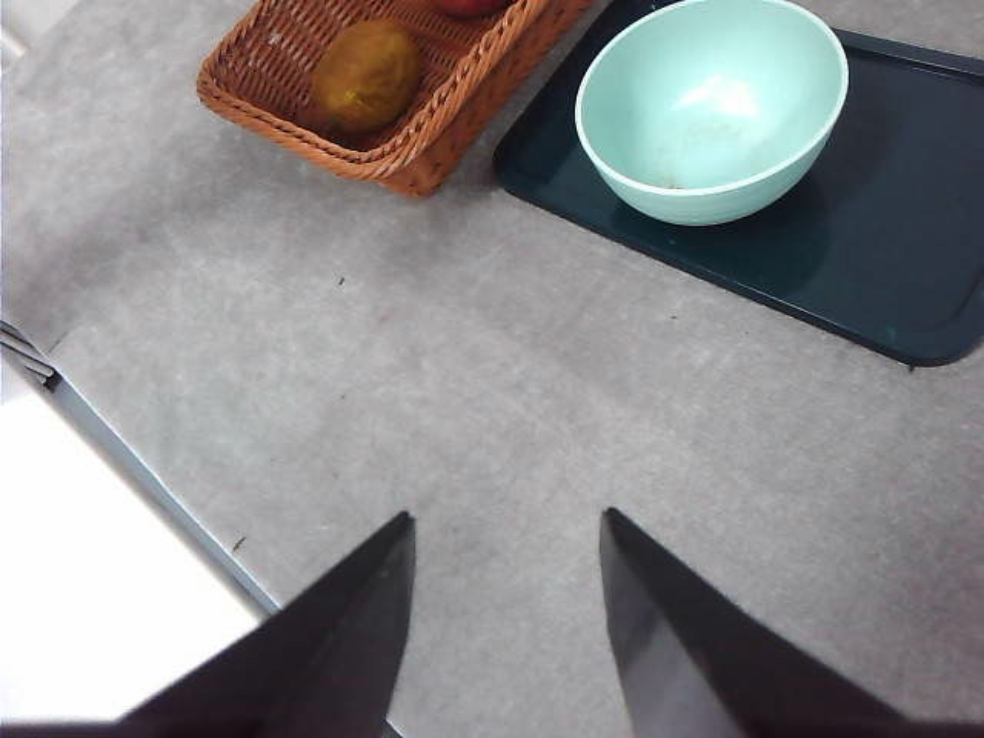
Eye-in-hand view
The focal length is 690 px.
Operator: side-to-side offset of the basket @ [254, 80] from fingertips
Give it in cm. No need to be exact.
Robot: left: 17 cm
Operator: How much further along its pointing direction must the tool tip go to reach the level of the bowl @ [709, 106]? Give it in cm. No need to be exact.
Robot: approximately 30 cm
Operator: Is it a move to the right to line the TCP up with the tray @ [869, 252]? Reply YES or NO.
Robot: YES
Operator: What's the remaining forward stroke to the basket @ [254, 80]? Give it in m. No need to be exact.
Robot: approximately 0.40 m
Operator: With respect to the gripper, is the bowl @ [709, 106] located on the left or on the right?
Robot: right
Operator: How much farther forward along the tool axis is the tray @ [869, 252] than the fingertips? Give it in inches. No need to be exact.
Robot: approximately 8 in
